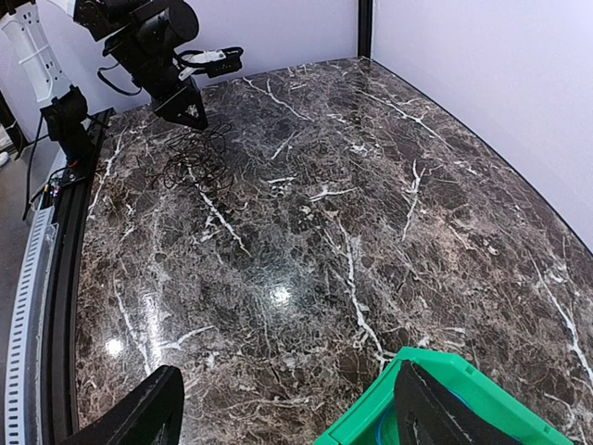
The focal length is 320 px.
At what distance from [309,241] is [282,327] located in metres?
0.12

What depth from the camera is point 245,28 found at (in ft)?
2.27

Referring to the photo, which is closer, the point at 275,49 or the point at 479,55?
the point at 479,55

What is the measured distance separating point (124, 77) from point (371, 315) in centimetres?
77.6

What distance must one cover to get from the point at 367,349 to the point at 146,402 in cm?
26.3

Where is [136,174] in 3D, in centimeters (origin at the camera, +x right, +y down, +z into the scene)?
(-26.3, -8.4, 50.6)

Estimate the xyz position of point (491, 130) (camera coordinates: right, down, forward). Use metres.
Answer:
(0.391, -0.178, 0.506)

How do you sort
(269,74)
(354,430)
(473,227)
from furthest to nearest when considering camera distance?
(269,74) → (473,227) → (354,430)

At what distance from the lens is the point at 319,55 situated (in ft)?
2.67

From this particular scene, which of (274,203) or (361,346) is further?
(274,203)

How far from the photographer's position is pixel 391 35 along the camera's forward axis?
2.280 ft

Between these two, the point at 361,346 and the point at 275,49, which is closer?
the point at 361,346

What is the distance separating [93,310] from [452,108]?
2.434 feet

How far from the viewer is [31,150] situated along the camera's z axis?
0.63 m

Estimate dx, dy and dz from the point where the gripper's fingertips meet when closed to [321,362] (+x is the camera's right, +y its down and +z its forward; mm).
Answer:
(33, 83, 195)

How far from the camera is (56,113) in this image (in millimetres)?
447

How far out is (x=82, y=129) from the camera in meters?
0.53

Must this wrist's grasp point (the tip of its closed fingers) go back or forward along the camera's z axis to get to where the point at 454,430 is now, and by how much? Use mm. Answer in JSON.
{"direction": "back", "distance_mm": 38}

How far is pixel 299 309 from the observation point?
32.8 centimetres

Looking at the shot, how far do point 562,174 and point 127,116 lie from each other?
897 millimetres

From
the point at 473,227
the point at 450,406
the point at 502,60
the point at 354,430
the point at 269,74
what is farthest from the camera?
the point at 269,74

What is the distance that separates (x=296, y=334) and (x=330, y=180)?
9.24 inches

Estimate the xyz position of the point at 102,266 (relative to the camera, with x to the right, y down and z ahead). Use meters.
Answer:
(-0.253, 0.059, 0.380)

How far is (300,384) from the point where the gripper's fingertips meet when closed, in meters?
0.21

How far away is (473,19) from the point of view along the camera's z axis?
438 millimetres

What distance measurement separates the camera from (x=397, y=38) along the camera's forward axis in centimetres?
67.5

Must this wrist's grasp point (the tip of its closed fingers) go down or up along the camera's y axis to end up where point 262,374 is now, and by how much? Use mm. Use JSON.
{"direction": "down", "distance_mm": 94}
